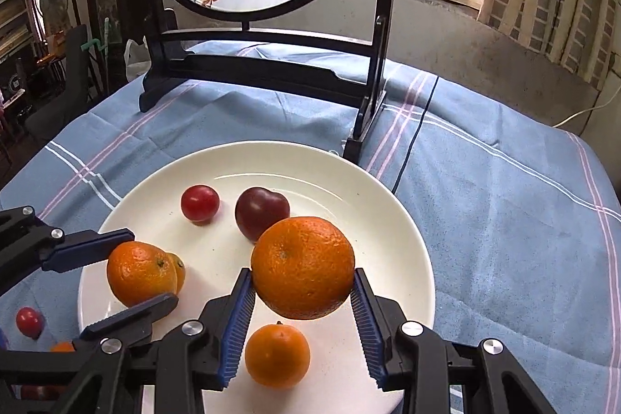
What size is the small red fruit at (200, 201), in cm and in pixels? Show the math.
Physical span ≈ 3.2 cm
Edges: (188, 220), (210, 187)
Span in the image = √((210 − 188)² + (220 − 187)²) = 40 px
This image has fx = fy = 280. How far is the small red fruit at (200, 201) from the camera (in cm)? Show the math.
Distance from the camera = focal length × physical span / span in the image = 280 × 3.2 / 40 = 22.4 cm
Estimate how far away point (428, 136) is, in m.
0.326
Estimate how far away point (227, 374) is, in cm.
6.8
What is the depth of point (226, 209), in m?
0.238
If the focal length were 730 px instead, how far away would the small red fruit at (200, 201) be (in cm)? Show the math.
Distance from the camera = focal length × physical span / span in the image = 730 × 3.2 / 40 = 58.4 cm
